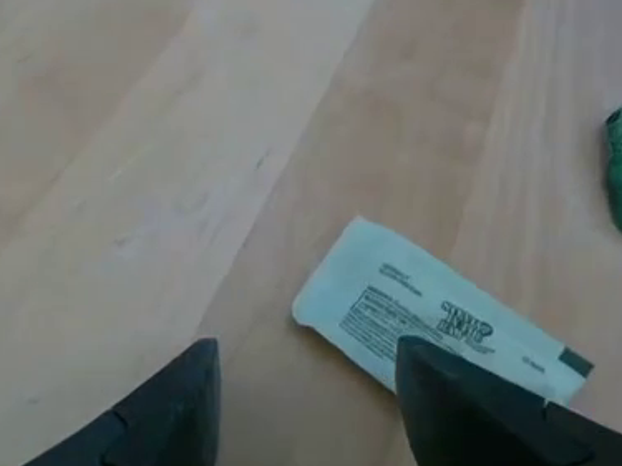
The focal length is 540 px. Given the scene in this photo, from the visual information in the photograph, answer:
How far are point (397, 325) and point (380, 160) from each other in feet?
0.156

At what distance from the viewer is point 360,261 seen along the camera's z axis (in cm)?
12.6

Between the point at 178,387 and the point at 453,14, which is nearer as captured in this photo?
the point at 178,387

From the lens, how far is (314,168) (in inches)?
5.49

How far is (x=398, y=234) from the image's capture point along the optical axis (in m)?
0.135

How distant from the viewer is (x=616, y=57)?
0.194m

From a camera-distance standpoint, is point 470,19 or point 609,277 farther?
point 470,19

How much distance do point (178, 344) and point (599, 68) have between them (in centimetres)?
16.5

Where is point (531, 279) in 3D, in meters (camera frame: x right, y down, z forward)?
(0.054, 0.012, 0.138)

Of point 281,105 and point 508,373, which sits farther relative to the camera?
point 281,105

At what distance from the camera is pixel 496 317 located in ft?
0.411

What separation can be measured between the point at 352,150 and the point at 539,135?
60mm

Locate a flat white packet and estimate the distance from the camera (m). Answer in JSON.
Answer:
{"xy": [442, 315], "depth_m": 0.123}

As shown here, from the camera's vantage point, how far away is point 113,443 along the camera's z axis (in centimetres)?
6.1

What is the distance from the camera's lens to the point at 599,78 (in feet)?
0.611

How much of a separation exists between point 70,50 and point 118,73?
15 mm

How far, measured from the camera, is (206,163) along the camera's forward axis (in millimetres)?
132

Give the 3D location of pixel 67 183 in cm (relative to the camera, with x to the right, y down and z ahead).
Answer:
(-5.7, -1.2, 12.0)
